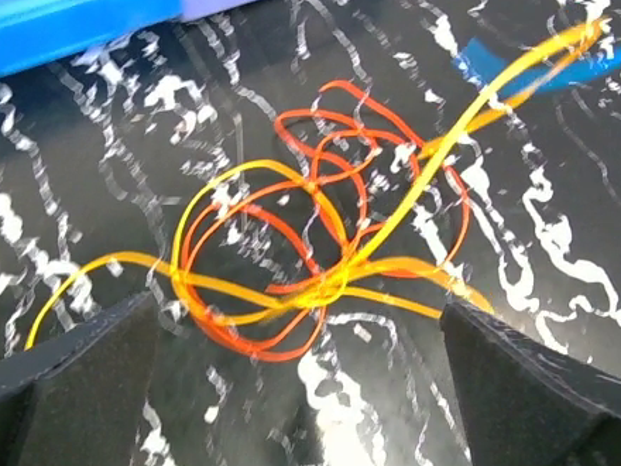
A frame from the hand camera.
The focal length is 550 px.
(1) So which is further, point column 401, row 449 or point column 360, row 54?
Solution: Point column 360, row 54.
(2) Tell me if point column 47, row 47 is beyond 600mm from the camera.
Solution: No.
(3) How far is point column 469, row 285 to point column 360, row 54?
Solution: 168mm.
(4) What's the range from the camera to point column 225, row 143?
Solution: 334mm.
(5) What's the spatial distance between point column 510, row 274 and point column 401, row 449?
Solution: 121mm.
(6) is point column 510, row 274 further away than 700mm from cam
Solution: No.
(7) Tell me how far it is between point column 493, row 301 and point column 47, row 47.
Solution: 292mm.
